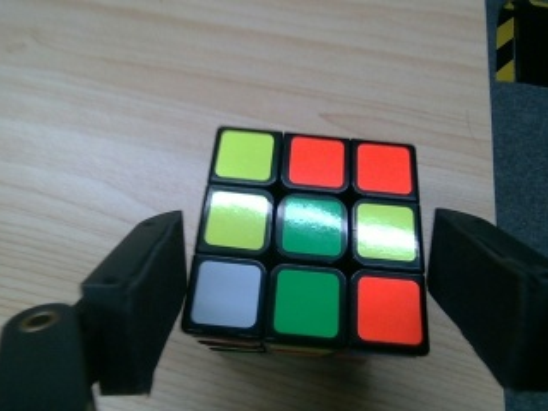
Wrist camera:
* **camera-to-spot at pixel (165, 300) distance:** 0.08m.
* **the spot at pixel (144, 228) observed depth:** 0.08m.
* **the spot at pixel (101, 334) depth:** 0.06m.
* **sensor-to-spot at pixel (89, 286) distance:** 0.06m.
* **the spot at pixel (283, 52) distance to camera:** 0.19m.
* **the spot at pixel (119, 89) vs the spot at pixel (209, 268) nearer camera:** The spot at pixel (209, 268).
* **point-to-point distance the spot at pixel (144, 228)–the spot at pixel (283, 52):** 0.14m.
